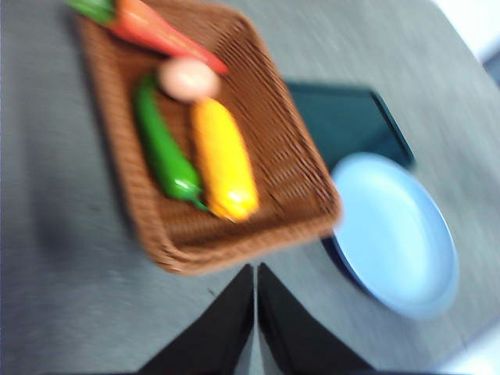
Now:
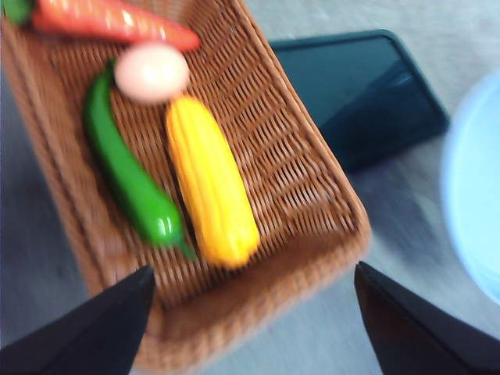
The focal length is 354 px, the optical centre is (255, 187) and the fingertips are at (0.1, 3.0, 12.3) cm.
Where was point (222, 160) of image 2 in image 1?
[233, 145]
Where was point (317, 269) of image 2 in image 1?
[299, 230]
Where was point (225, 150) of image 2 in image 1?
[237, 139]
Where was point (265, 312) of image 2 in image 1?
[259, 247]
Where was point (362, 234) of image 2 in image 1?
[336, 213]
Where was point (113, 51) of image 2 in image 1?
[158, 61]
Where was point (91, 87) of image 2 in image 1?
[140, 83]
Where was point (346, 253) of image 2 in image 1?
[322, 222]
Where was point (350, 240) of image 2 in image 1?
[326, 215]
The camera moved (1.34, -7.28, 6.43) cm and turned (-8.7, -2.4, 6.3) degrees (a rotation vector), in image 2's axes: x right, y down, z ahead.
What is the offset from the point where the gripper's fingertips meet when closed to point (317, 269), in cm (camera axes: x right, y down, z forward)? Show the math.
Same point in image 1: (299, 230)
Lens distortion: small
With the camera's turn undone = (299, 230) rotated by (8.7, 2.4, -6.3) degrees = (315, 170)
Shift in y = 170 − 269 = -99 px
Pixels from centre = 170 − 187 = -17 px
Depth = (focal length × move down − pixels from centre × move ahead) ÷ shift = (354 × (-7.28) − (-17) × 6.43) ÷ (-99) = (-2577.12 − (-109.31)) ÷ (-99) = -2467.81 ÷ (-99) = 24.9 cm
Right of the camera = (x − centre x) × depth ÷ focal length = (317 − 255) × 24.9 ÷ 354 = 4.4 cm
Down from the camera = (y − centre y) × depth ÷ focal length = (269 − 187) × 24.9 ÷ 354 = 5.8 cm
From the fingertips = (right, down, depth) − fingertips = (4.4, 5.8, 24.9) − (0.1, 3.0, 12.3) = (4.3, 2.8, 12.6) cm
Is that point where the fingertips would close? no
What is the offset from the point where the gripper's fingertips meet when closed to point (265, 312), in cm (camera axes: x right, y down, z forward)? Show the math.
Same point in image 1: (259, 247)
Lens distortion: small
With the camera's turn undone = (259, 247) rotated by (8.7, 2.4, -6.3) degrees = (277, 191)
Shift in y = 191 − 312 = -121 px
Pixels from centre = 191 − 187 = 4 px
Depth = (focal length × move down − pixels from centre × move ahead) ÷ shift = (354 × (-7.28) − 4 × 6.43) ÷ (-121) = (-2577.12 − 25.72) ÷ (-121) = -2602.84 ÷ (-121) = 21.5 cm
Right of the camera = (x − centre x) × depth ÷ focal length = (265 − 255) × 21.5 ÷ 354 = 0.6 cm
Down from the camera = (y − centre y) × depth ÷ focal length = (312 − 187) × 21.5 ÷ 354 = 7.6 cm
From the fingertips = (right, down, depth) − fingertips = (0.6, 7.6, 21.5) − (0.1, 3.0, 12.3) = (0.5, 4.6, 9.2) cm
Is that point where the fingertips would close? no
